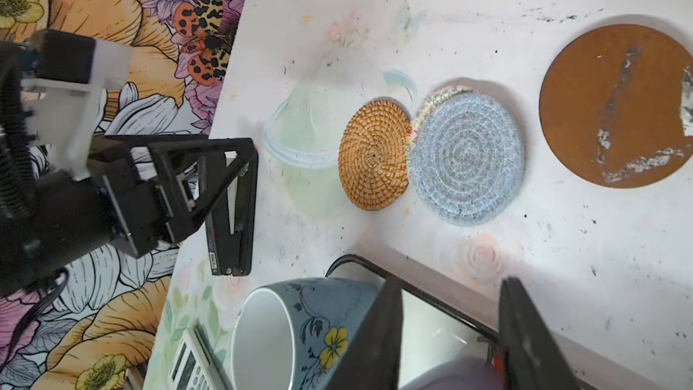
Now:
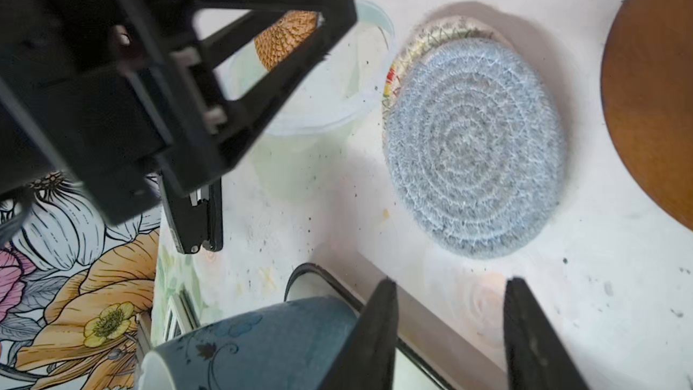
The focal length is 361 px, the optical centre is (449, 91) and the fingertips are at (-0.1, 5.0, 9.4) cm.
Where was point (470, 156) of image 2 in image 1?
[470, 160]
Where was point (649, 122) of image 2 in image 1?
[562, 128]
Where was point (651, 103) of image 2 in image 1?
[562, 119]
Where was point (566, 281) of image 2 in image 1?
[526, 228]
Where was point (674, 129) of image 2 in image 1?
[573, 130]
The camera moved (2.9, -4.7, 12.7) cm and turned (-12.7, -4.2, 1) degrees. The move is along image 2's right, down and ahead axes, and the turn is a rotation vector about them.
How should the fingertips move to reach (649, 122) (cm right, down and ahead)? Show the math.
Match in image 1: (562, 128)
Lens distortion: small
Without the rotation = (562, 128) rotated by (12.7, 4.2, -1) degrees = (592, 45)
Disparity in y = 45 - 122 = -77 px
Pixels from centre = 45 - 91 = -46 px
Depth = (focal length * move down - pixels from centre * move ahead) / disparity = (361 * (-4.7) - (-46) * 12.7) / (-77) = (-1696.7 - (-584.2)) / (-77) = -1112.5 / (-77) = 14.4 cm
Right of the camera = (x - centre x) * depth / focal length = (649 - 449) * 14.4 / 361 = 8.0 cm
Down from the camera = (y - centre y) * depth / focal length = (122 - 91) * 14.4 / 361 = 1.2 cm
From the fingertips = (right, down, depth) - fingertips = (8.0, 1.2, 14.4) - (-0.1, 5.0, 9.4) = (8.1, -3.8, 5.0) cm
Would the fingertips close on that exact spot? no
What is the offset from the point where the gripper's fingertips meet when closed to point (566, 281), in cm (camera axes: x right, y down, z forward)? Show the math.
Match in image 1: (526, 228)
Lens distortion: small
Without the rotation = (526, 228) rotated by (12.7, 4.2, -1) degrees = (551, 142)
Disparity in y = 142 - 281 = -139 px
Pixels from centre = 142 - 91 = 51 px
Depth = (focal length * move down - pixels from centre * move ahead) / disparity = (361 * (-4.7) - 51 * 12.7) / (-139) = (-1696.7 - 647.7) / (-139) = -2344.4 / (-139) = 16.9 cm
Right of the camera ~ 5.5 cm
Down from the camera ~ 8.3 cm
From the fingertips = (right, down, depth) - fingertips = (5.5, 8.3, 16.9) - (-0.1, 5.0, 9.4) = (5.6, 3.3, 7.5) cm
Would the fingertips close on that exact spot? no
